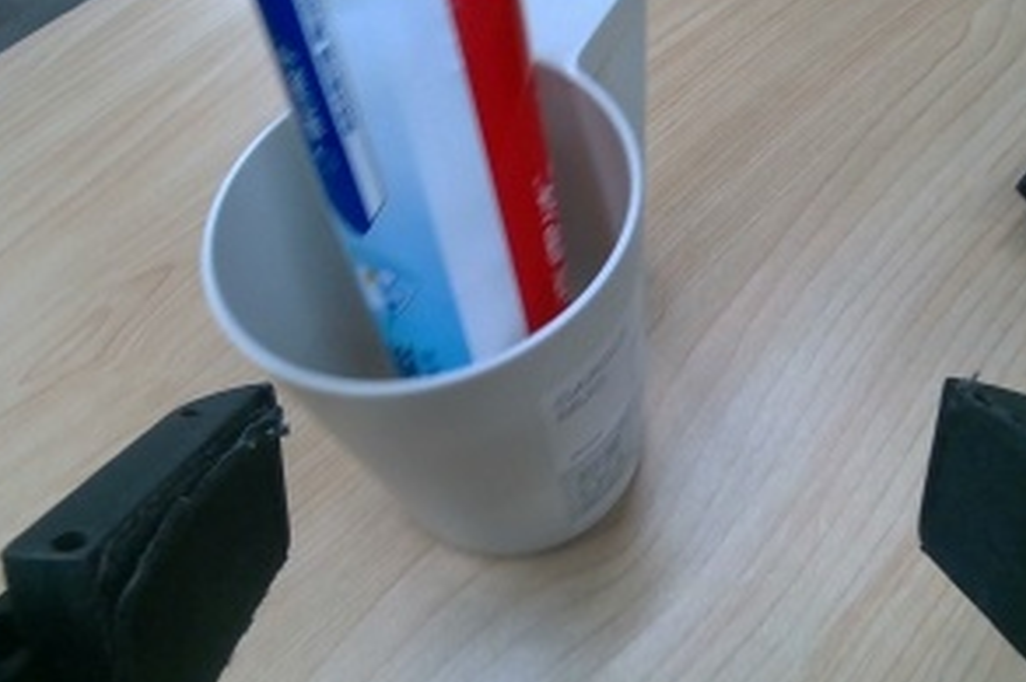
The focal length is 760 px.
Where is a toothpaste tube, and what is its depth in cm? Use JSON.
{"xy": [393, 26], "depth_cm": 11.2}
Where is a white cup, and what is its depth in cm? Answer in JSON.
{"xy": [502, 442], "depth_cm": 13.2}
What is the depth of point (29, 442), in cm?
23.6
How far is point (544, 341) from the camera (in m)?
0.110
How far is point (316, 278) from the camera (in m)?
0.154
